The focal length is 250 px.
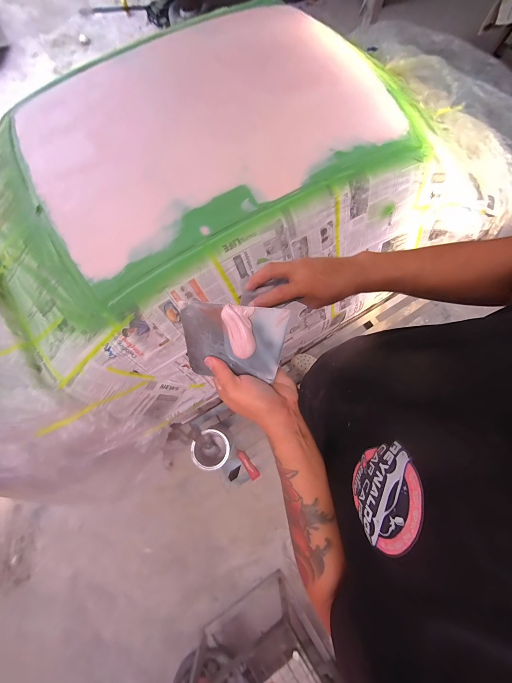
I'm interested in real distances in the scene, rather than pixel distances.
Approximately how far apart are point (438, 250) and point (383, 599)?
1.227 feet

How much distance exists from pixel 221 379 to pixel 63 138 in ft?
3.915

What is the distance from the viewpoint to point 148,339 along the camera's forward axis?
0.875m

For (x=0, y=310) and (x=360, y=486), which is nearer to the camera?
(x=360, y=486)

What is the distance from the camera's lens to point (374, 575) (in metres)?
0.190

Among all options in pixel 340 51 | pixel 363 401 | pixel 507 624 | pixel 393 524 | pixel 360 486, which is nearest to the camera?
pixel 507 624

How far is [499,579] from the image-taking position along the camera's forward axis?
13.3 centimetres

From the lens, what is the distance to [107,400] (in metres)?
0.989

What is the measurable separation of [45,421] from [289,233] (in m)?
1.116

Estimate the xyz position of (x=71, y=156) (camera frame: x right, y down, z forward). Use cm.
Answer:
(-66.9, -66.9, 90.0)

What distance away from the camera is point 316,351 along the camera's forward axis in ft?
4.639

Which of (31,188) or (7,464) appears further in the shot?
(7,464)

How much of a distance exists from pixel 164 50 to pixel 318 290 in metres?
1.319

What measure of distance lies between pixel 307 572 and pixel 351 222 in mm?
1041

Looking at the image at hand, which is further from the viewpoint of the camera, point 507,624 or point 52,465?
point 52,465

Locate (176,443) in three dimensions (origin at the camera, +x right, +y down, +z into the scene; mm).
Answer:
(-610, 786, 1913)

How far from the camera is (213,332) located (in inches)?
12.15

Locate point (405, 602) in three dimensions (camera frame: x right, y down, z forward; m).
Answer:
(0.099, 0.173, 0.165)

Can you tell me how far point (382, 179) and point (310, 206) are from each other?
303 millimetres

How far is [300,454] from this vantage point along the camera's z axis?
0.286 meters

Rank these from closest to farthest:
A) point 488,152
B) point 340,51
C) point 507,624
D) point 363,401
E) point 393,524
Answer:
1. point 507,624
2. point 393,524
3. point 363,401
4. point 340,51
5. point 488,152

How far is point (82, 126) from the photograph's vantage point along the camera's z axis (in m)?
0.916

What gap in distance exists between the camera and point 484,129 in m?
1.403
